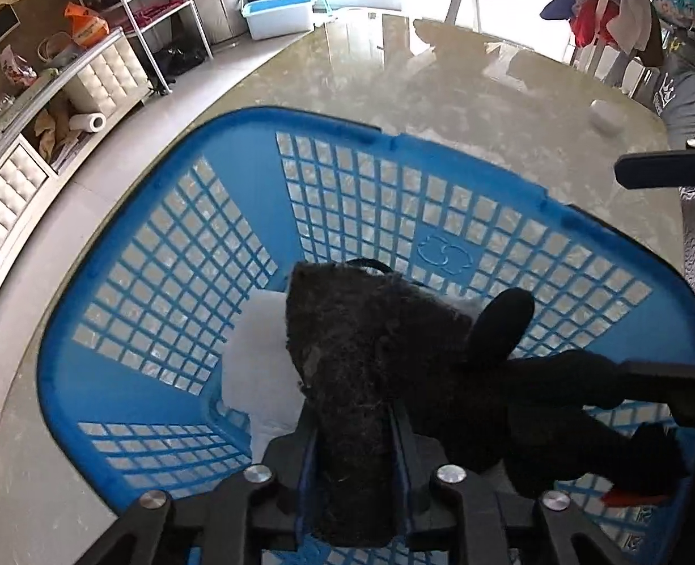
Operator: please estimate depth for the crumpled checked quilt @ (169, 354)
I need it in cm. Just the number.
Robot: No crumpled checked quilt visible
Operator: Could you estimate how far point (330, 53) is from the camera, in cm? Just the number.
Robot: 45
